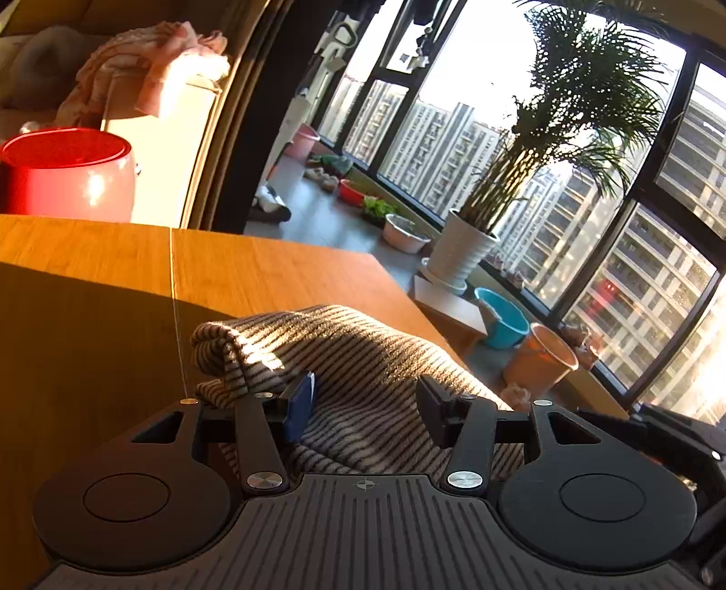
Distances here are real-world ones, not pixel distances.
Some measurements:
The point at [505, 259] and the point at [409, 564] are 2.18 metres apart.
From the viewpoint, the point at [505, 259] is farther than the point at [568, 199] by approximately 0.37 metres.
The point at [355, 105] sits 3.08 metres from the camera.
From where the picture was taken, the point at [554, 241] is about 1.75 metres away.
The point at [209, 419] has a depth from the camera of 0.09 metres.
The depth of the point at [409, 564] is 0.04 metres.
